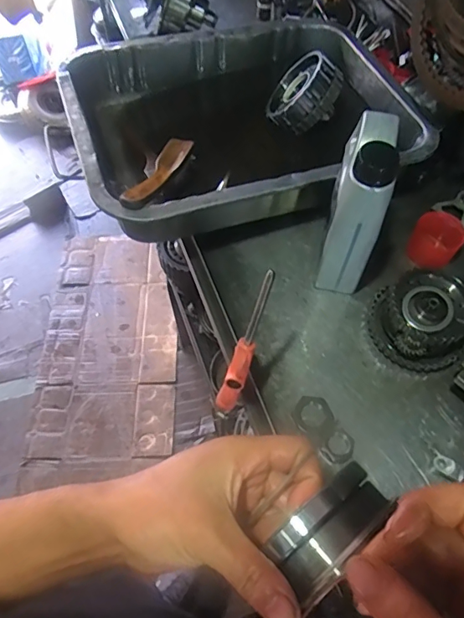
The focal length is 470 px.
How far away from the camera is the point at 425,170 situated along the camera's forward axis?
76.8 centimetres

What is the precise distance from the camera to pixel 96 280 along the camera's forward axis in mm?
1680

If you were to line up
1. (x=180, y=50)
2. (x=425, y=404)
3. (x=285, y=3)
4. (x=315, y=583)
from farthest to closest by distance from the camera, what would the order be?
(x=285, y=3)
(x=180, y=50)
(x=425, y=404)
(x=315, y=583)

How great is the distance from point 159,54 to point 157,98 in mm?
71

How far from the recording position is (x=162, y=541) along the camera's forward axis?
0.258 metres

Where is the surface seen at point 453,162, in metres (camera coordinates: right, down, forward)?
(0.346, -0.228, 0.738)

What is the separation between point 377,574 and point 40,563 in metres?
0.201

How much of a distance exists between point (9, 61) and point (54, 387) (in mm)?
1517

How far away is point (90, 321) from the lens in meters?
1.604

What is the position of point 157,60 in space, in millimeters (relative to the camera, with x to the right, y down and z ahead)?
(-123, -406, 773)

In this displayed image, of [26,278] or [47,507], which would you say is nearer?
[47,507]

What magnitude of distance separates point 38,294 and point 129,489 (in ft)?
4.955

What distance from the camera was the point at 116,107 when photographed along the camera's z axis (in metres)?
0.793

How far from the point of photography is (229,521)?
0.839 ft

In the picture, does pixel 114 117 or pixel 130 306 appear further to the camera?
pixel 130 306

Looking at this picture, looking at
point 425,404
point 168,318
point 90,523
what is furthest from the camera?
point 168,318

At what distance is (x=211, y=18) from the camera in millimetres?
1060

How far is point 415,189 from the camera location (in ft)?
2.527

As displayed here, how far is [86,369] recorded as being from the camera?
1.507m

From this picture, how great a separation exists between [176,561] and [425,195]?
684 millimetres

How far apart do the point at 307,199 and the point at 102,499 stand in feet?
1.618

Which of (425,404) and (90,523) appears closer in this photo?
(90,523)

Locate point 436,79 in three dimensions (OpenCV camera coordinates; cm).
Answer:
(26.7, -30.0, 61.6)
